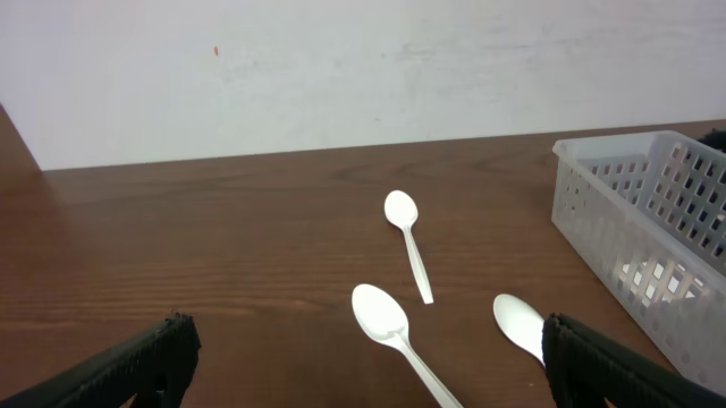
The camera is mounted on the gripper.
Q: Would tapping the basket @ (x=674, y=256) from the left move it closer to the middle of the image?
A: no
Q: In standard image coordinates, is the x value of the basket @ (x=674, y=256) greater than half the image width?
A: yes
